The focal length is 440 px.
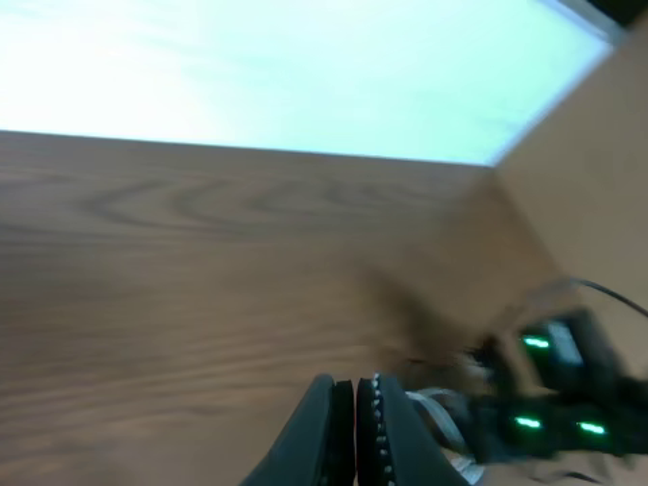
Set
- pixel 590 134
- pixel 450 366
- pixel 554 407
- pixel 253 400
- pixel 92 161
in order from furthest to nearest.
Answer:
pixel 590 134 → pixel 450 366 → pixel 92 161 → pixel 253 400 → pixel 554 407

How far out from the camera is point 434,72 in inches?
26.96

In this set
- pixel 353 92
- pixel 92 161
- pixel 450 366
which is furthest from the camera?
pixel 353 92

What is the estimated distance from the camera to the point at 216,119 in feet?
1.94

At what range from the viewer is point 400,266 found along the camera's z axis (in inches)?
26.77

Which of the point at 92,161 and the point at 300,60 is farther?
the point at 300,60

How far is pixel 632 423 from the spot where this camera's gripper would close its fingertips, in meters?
0.35

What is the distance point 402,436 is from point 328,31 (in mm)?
558

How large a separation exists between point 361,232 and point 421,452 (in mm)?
621

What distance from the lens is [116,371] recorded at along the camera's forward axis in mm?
403

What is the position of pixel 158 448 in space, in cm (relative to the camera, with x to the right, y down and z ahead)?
(-14.0, 17.6, 38.3)

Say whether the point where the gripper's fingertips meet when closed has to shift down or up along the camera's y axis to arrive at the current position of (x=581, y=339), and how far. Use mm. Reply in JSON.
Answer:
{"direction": "down", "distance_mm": 50}

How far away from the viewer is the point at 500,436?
1.370 ft

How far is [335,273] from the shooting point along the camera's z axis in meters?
0.60

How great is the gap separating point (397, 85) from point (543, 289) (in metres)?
0.51

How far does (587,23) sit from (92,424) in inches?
36.30

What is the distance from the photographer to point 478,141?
933mm

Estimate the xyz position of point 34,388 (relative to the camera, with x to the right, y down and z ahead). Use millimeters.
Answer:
(-232, 117, 368)

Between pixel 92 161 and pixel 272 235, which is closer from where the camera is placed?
pixel 92 161

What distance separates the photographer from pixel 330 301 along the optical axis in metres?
0.57

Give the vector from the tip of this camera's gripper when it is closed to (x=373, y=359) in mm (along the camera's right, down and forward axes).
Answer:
(57, 113, 454)

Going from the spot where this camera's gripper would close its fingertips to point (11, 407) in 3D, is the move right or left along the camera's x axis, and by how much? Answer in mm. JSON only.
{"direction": "left", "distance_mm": 246}

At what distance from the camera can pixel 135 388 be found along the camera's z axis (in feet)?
1.32

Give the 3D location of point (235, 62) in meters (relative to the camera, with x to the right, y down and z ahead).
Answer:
(-0.104, -0.214, 0.529)

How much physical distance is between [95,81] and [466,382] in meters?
0.59

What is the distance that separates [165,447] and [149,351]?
8.8 cm

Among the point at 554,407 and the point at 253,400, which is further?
the point at 253,400
